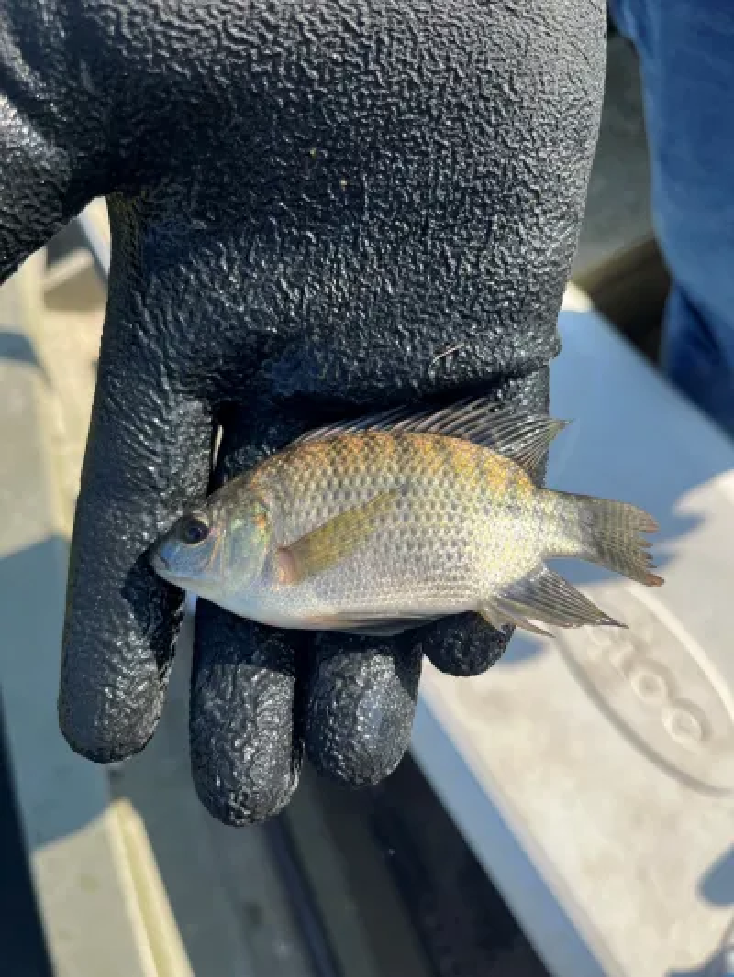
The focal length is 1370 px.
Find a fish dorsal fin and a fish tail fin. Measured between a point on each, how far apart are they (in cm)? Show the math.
Fish dorsal fin: pixel (467, 428), depth ≈ 28.8 cm
Fish tail fin: pixel (608, 536), depth ≈ 29.4 cm
Difference across the image ≈ 3.8 cm
Depth difference = 29.4 - 28.8 = 0.6 cm
Total distance = sqrt(difference across the image^2 + depth difference^2) = sqrt(3.8^2 + 0.6^2) = 3.8 cm
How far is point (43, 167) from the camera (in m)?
0.26
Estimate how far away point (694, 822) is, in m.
0.38
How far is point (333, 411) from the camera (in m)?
0.29
